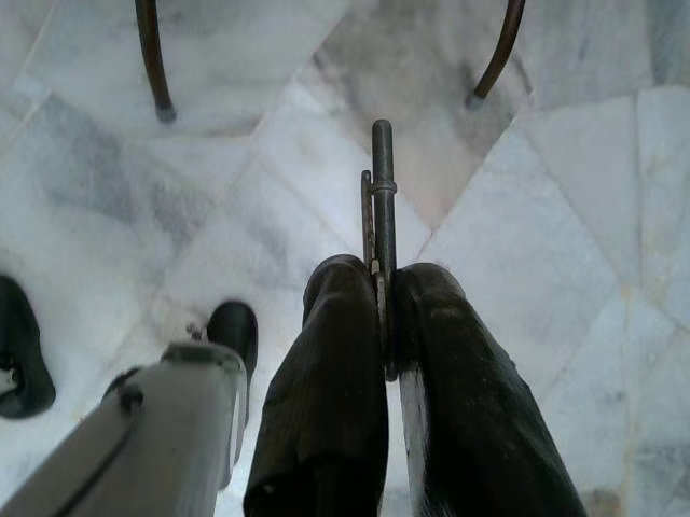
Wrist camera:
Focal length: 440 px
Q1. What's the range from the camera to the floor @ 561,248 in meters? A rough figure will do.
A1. 0.70 metres

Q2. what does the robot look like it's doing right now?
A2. it seems to be holding a slim dark metal rod with a clip between its two black gripper fingers.

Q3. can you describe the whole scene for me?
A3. the camera looks down at a pale marble-like floor made of irregular slabs, with two black gripper fingers closed around a slim dark metal rod that has a clip on its side. two thin curved brown legs, maybe from a chair, come in at the top. dark shoes and a grey object show up on the left side.

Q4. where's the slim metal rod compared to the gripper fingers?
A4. between the two fingers

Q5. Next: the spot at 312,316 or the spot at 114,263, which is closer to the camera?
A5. the spot at 312,316

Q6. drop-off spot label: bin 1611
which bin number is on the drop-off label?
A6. bin 1611

